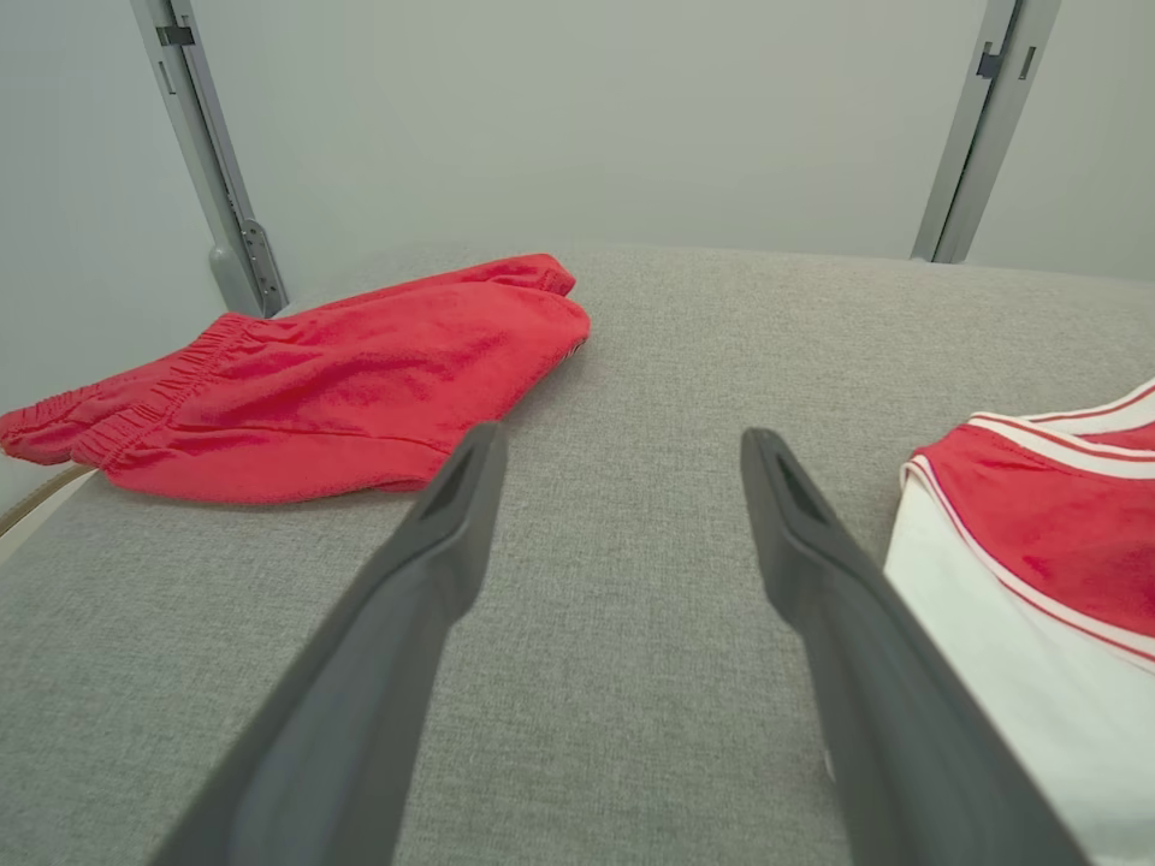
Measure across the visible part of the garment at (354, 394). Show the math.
True size ≈ 27.4 cm
Edge pixels: (28, 459), (570, 352)
Size in the image = √((570 − 28)² + (459 − 352)²) = 552 px
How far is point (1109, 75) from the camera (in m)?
0.651
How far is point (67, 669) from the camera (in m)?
0.190
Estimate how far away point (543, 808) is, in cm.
16.3
